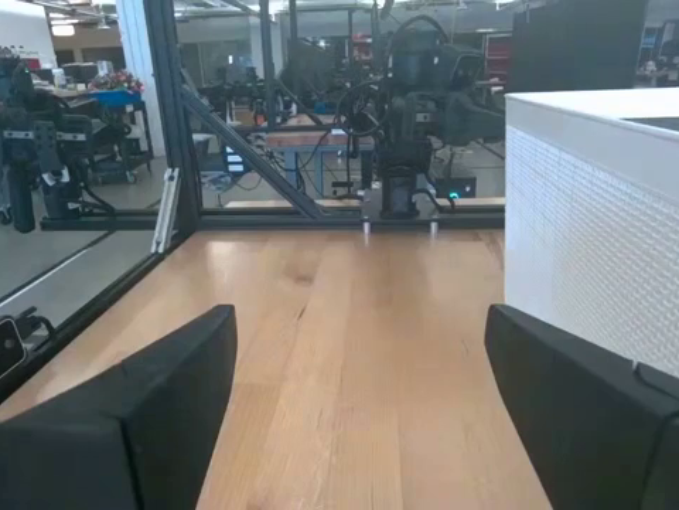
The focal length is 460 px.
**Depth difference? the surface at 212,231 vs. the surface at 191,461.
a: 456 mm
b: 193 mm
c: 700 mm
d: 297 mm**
c

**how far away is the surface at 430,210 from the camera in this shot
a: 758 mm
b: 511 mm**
a

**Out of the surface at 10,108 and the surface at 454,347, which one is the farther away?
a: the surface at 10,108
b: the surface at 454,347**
a

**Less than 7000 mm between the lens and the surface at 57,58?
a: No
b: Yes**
b

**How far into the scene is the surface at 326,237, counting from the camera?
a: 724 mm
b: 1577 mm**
a

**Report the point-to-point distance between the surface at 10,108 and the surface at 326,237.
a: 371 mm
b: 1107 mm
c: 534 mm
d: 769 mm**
c

